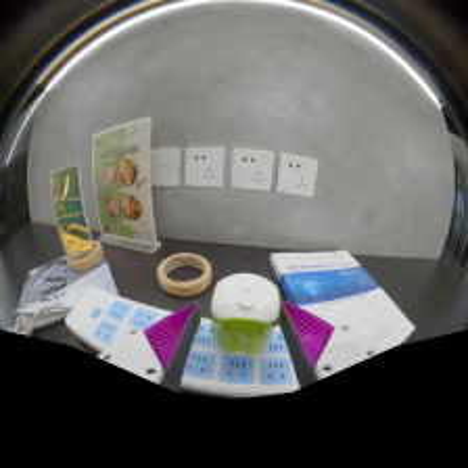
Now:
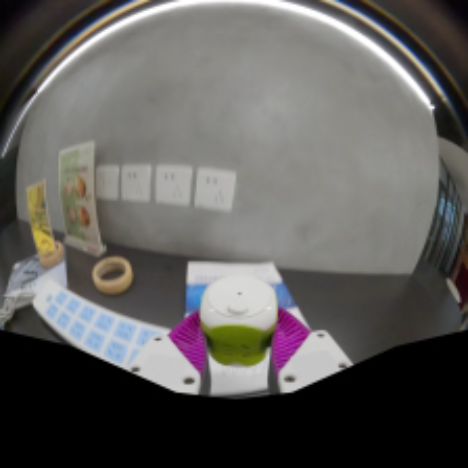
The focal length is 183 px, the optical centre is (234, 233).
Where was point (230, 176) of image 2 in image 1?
[313, 161]
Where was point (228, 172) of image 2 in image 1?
[310, 157]
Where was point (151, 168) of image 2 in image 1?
[225, 149]
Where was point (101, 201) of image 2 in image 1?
[156, 188]
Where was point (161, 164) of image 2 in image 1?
[235, 146]
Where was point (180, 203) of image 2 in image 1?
[261, 188]
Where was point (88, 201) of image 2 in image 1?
[141, 188]
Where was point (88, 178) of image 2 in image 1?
[141, 160]
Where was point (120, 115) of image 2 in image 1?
[178, 93]
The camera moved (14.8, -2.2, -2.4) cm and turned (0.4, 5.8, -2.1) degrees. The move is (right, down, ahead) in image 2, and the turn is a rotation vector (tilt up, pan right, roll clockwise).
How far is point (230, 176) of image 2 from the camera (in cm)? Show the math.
Same point in image 1: (313, 161)
Lens distortion: too large to triangulate
Estimated depth ≈ 39.0 cm
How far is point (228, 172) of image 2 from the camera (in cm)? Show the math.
Same point in image 1: (310, 157)
Lens distortion: too large to triangulate
Estimated depth ≈ 38.7 cm
